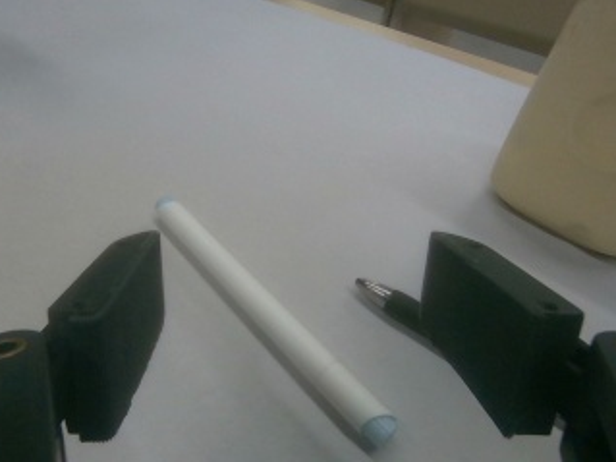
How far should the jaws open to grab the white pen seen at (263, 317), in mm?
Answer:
It's about 12mm across.
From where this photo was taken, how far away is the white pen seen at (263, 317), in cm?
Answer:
Roughly 17.2cm.
